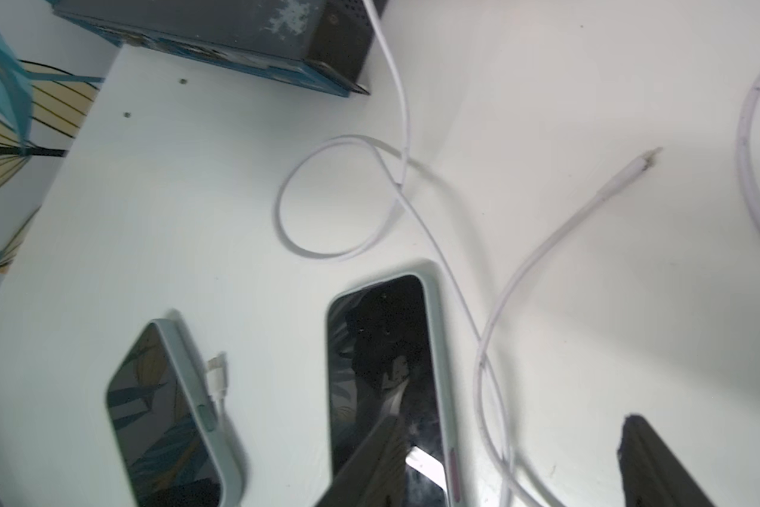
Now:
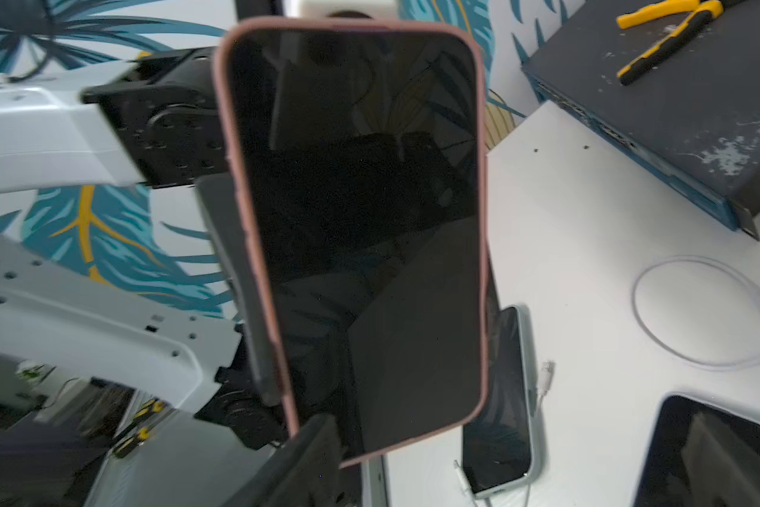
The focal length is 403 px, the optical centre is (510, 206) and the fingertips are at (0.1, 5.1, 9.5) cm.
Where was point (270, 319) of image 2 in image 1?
out of view
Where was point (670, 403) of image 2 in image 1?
[334, 308]
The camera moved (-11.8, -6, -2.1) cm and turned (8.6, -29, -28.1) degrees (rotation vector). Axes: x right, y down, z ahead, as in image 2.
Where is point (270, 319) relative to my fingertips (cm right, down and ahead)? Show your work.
Same point in image 1: out of view, so can't triangulate
Depth by eye ~ 12.4 cm
Right of the camera ~ -7.4 cm
Down from the camera ~ 3.3 cm
From the fingertips = (right, down, depth) - fingertips = (-7.4, 3.3, 12.4) - (0.1, 5.1, 9.5) = (-7.5, -1.8, 2.9) cm
Would the fingertips close on that exact spot? no
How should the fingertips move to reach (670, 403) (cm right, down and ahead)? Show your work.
Same point in image 1: (334, 308)
Lens distortion: small
Without the rotation = (334, 308) rotated by (-8.6, 29, 28.1) degrees = (500, 317)
Parallax in x = 500 - 670 = -170 px
Pixels from centre = 500 - 510 = -10 px
Depth = (focal length * move right - pixels from centre * move ahead) / parallax = (403 * (-11.8) - (-10) * (-2.1)) / (-170) = (-4755.4 - 21) / (-170) = -4776.4 / (-170) = 28.1 cm
Right of the camera ~ 11.1 cm
Down from the camera ~ 12.8 cm
From the fingertips = (right, down, depth) - fingertips = (11.1, 12.8, 28.1) - (0.1, 5.1, 9.5) = (11.0, 7.7, 18.6) cm
Would the fingertips close on that exact spot? no
